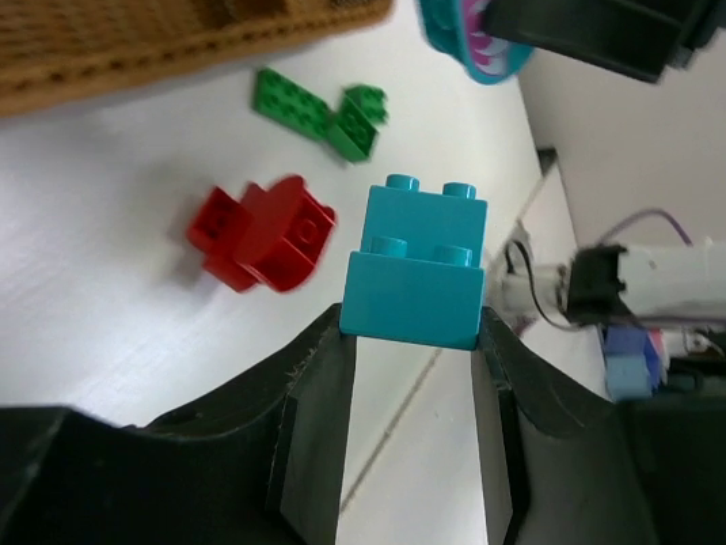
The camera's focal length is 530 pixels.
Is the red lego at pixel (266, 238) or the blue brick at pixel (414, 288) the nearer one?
the blue brick
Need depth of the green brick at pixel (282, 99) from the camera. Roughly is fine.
around 38 cm
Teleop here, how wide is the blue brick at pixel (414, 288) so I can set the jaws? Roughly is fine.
around 3 cm
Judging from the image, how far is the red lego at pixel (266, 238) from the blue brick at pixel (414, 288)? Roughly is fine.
around 19 cm
